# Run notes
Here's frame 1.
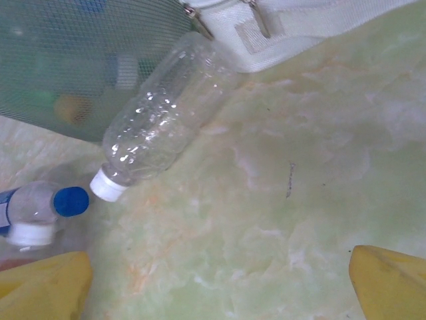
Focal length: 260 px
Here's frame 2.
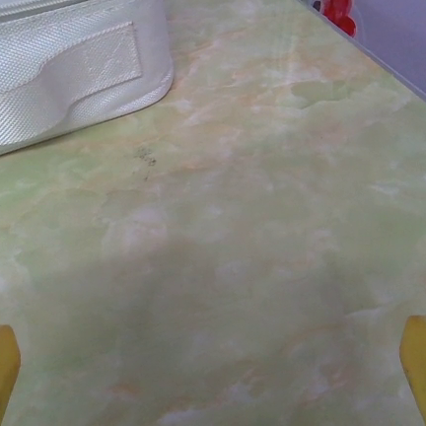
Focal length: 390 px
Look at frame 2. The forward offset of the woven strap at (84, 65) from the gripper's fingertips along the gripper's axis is 6.0 inches.
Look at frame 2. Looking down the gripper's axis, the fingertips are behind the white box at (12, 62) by 5.3 inches.
